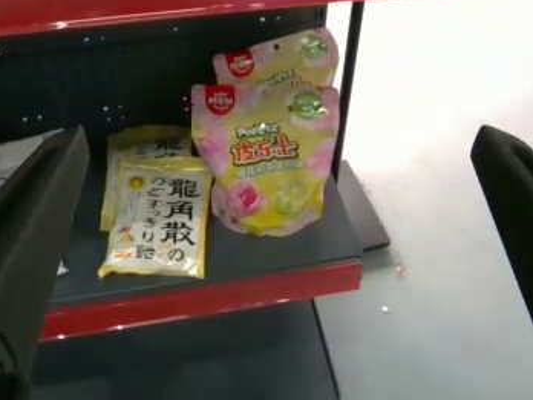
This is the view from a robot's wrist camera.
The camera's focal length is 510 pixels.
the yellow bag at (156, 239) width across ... 11.8 cm
